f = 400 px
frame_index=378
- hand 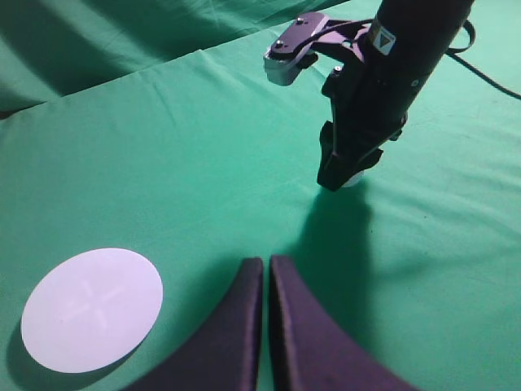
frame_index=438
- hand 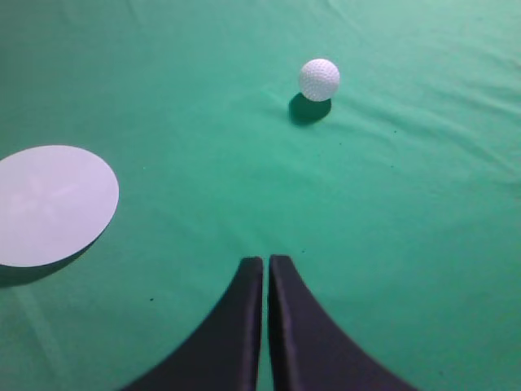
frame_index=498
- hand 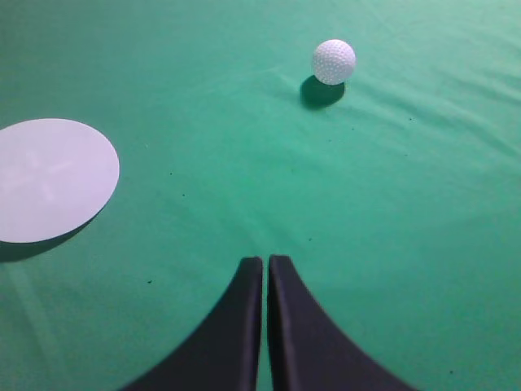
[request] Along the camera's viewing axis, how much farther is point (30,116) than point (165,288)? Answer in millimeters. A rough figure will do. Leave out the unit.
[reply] 92
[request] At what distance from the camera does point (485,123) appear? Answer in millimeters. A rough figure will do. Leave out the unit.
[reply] 355
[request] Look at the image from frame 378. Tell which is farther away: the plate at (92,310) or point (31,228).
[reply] point (31,228)
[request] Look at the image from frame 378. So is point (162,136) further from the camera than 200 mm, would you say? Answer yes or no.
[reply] Yes
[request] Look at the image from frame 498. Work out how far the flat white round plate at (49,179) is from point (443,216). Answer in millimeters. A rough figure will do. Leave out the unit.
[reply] 309
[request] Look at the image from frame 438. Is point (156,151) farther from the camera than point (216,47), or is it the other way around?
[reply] point (216,47)
